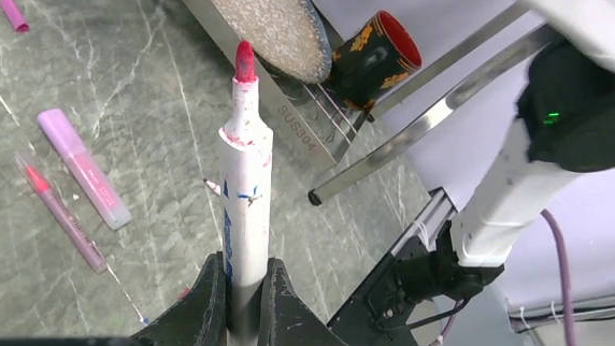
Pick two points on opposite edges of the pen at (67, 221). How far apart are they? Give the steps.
Physical size ≈ 12.0 cm
Opposite edges: (17, 154), (104, 270)
Size in the image = √((104 − 17)² + (270 − 154)²) = 145 px
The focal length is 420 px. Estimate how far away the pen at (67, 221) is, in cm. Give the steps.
Distance = focal length × physical size ÷ size in the image = 420 × 12.0 ÷ 145 = 34.8 cm
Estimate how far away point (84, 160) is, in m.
0.367
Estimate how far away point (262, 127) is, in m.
0.093
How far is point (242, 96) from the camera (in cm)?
8.7
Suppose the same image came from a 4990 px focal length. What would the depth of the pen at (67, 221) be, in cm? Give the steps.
Distance = focal length × physical size ÷ size in the image = 4990 × 12.0 ÷ 145 = 413.0 cm
